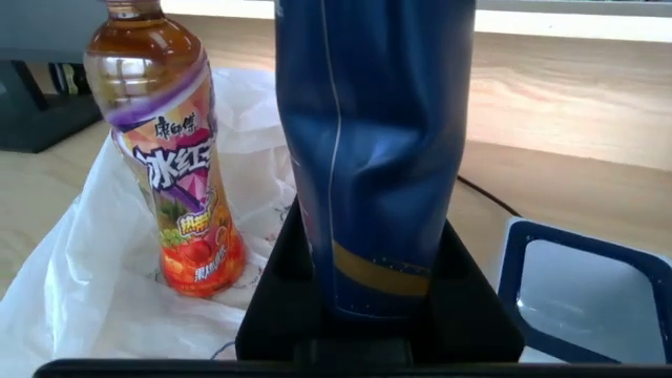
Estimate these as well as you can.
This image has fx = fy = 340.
> Estimate the true distance between the barcode scanner at pixel x=588, y=284 and the bottle at pixel x=172, y=158. Give it in m.
0.256
> In this picture, how far from the camera is the bottle at pixel x=172, y=158, in m?
0.195
> Tell me how far it is between the spot at pixel x=642, y=83 and the spot at pixel x=625, y=44. Give it in m.
0.051
> Compute the depth difference, the spot at pixel x=270, y=28 minus the spot at pixel x=642, y=83. Give it in m.
0.122
> The barcode scanner at pixel x=588, y=284 or the spot at pixel x=625, y=44, farther from camera?
spot at pixel x=625, y=44
> Estimate the true distance between the spot at pixel x=113, y=295 and the spot at pixel x=270, y=28. Give it in m.
0.415
> Which is nearer to us in this shot, the spot at pixel x=520, y=190 or the spot at pixel x=510, y=253?
spot at pixel x=510, y=253
> Seen from the camera, which is farther off, the spot at pixel x=51, y=71 or the spot at pixel x=113, y=295?
spot at pixel x=51, y=71
